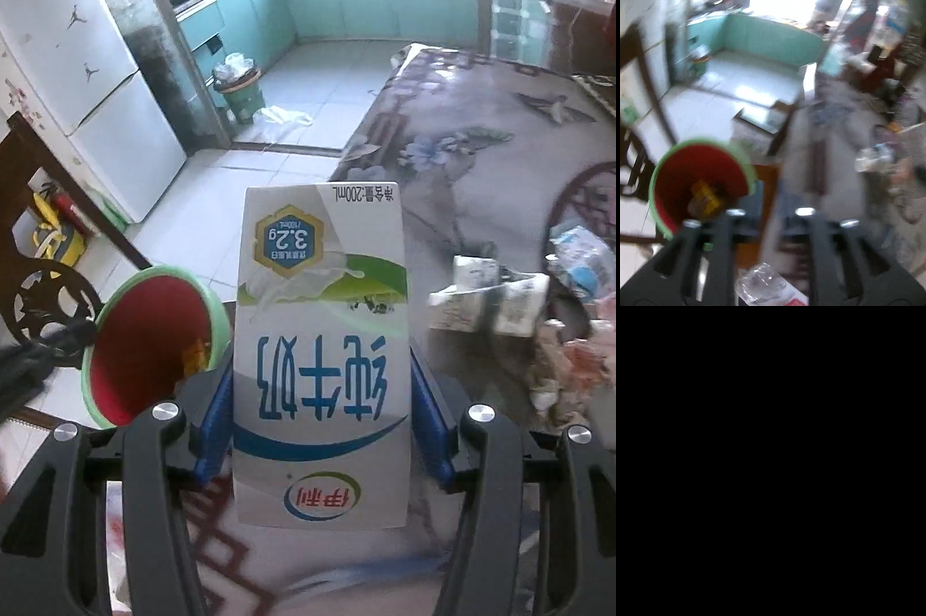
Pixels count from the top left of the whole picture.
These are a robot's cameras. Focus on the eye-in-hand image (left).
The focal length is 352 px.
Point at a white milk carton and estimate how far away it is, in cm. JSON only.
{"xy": [318, 349], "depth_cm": 9.5}
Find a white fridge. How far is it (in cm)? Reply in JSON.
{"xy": [76, 74], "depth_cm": 101.0}
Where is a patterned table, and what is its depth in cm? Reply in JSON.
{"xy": [463, 148], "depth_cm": 37.8}
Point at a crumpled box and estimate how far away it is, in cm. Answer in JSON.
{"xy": [492, 302], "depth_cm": 22.1}
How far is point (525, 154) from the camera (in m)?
0.356
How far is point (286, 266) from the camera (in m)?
0.103
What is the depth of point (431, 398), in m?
0.084
